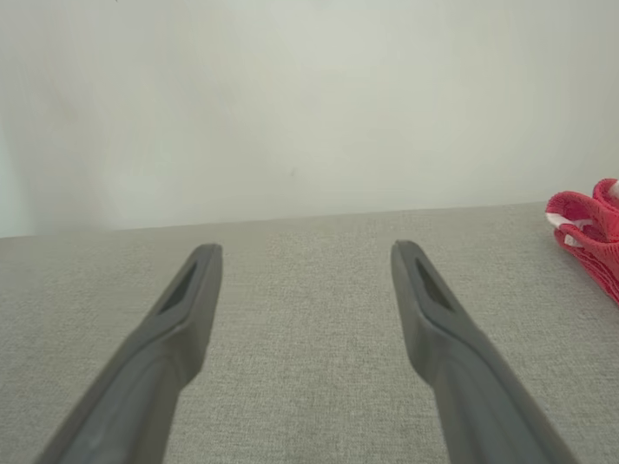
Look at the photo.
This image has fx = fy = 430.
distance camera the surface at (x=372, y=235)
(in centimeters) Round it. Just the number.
38
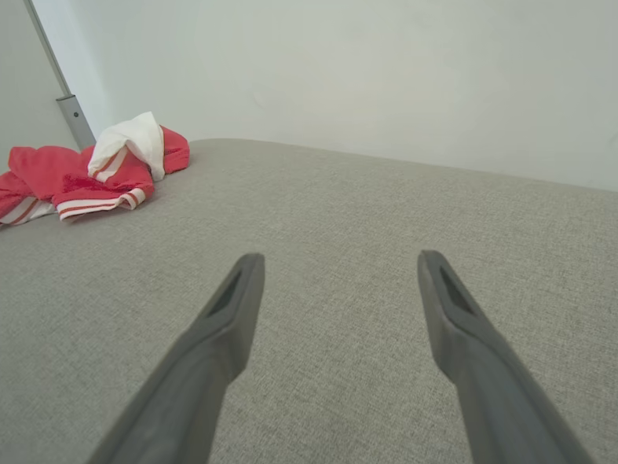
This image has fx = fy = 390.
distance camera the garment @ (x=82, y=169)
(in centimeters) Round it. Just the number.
42
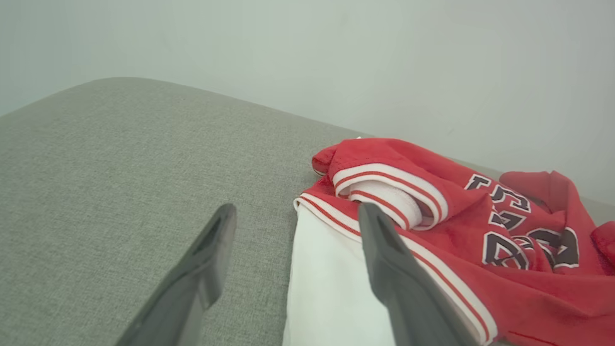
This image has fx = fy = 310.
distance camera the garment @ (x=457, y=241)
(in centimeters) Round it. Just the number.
23
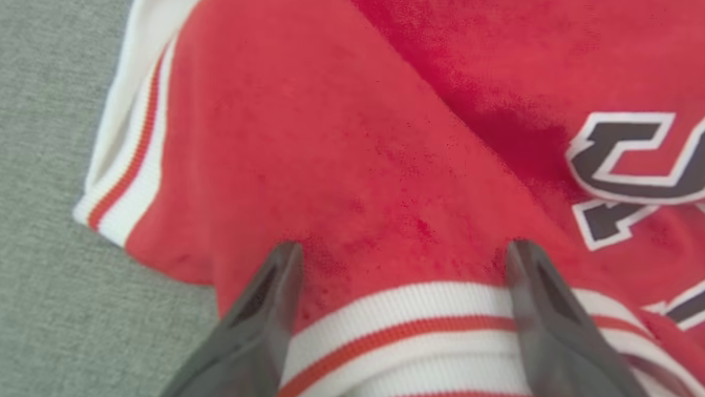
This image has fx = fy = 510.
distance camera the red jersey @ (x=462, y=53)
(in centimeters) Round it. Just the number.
12
